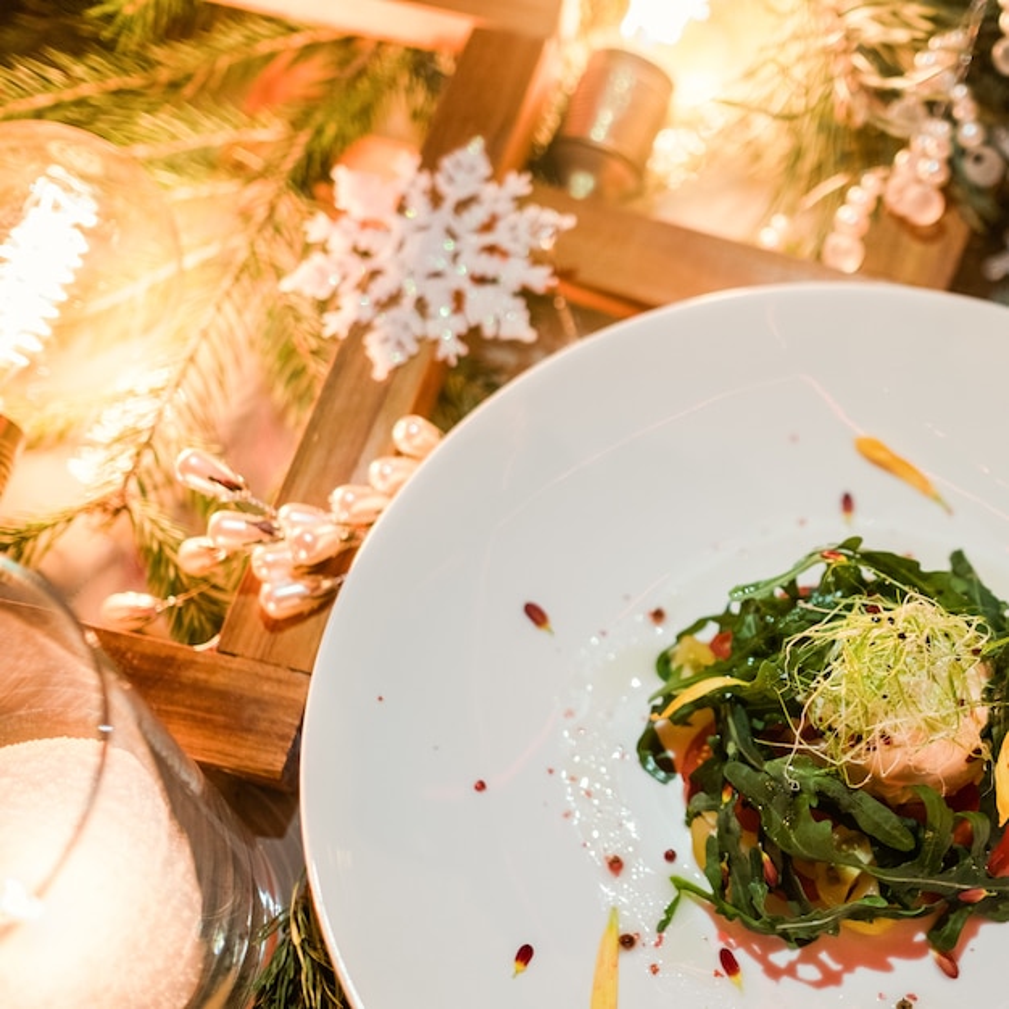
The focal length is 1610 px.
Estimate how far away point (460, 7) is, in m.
0.523
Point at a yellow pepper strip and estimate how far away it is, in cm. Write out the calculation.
Pixel: (896, 466)
Edge pixels: (856, 439), (950, 508)
Size in the image = √((950 − 856)² + (508 − 439)²) = 117 px
Real size ≈ 3.3 cm
Depth = focal length × real size / size in the image = 1610 × 3.3 / 117 = 45.4 cm
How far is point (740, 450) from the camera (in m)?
0.461
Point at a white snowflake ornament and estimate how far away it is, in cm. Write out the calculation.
Pixel: (429, 257)
Edge pixels: (281, 289), (574, 221)
Size in the image = √((574 − 281)² + (289 − 221)²) = 301 px
Real size ≈ 9.4 cm
Depth = focal length × real size / size in the image = 1610 × 9.4 / 301 = 50.3 cm
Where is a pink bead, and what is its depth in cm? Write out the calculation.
Pixel: (208, 474)
Edge pixels: (178, 458), (242, 494)
Size in the image = √((242 − 178)² + (494 − 458)²) = 73 px
Real size ≈ 2.2 cm
Depth = focal length × real size / size in the image = 1610 × 2.2 / 73 = 48.5 cm
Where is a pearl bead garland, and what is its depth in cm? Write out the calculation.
Pixel: (279, 531)
Edge pixels: (102, 611), (440, 437)
Size in the image = √((440 − 102)² + (611 − 437)²) = 380 px
Real size ≈ 11.1 cm
Depth = focal length × real size / size in the image = 1610 × 11.1 / 380 = 47.0 cm
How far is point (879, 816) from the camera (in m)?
0.413
